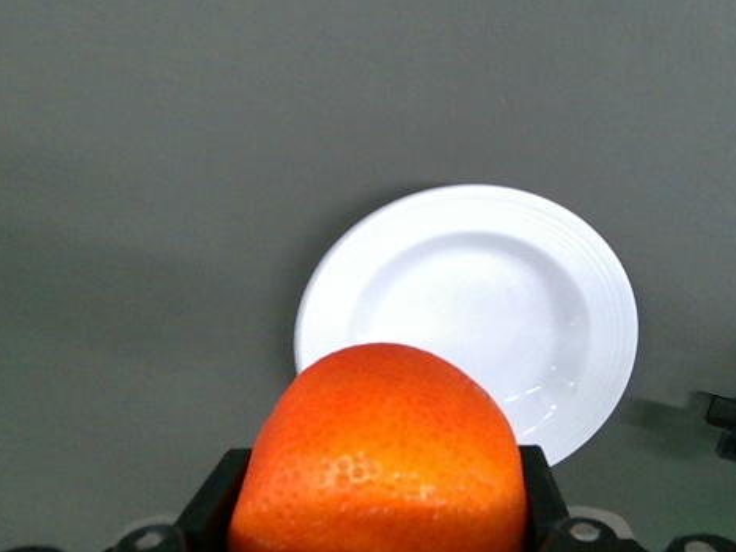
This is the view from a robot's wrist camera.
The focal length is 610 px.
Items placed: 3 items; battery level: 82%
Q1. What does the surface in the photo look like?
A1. It is a plain, smooth grey surface.

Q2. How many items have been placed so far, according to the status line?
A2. 3 items

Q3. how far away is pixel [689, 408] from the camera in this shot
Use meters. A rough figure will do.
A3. Around 0.44 m.

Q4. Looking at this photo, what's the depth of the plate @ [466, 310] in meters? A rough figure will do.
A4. Around 0.40 m.

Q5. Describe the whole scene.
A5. A robot's black gripper holds a bright orange, rounded fruit at the bottom of the view. Behind it, a round white plate with nothing visible on it rests on a plain grey surface. A small dark object pokes in at the right edge.

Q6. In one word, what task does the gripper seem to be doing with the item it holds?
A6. Placing

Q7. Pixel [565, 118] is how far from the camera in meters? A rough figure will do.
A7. Around 0.37 m.

